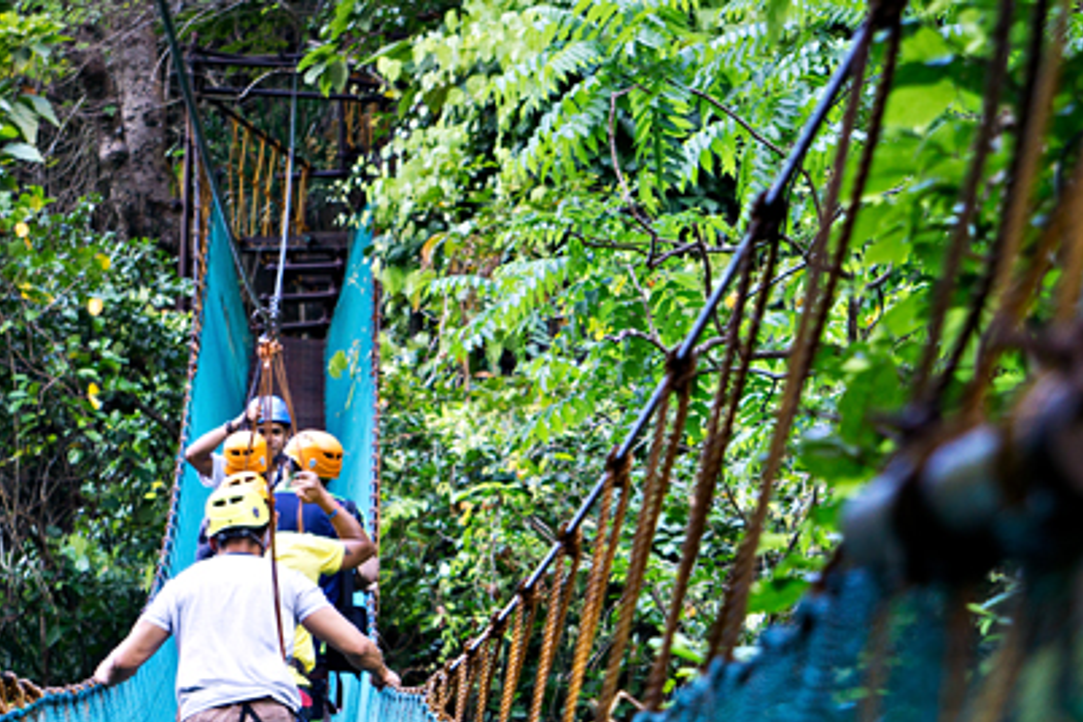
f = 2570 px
Question: Determine the length of the rope at (804,343). Answer in m.
Answer: 1.20

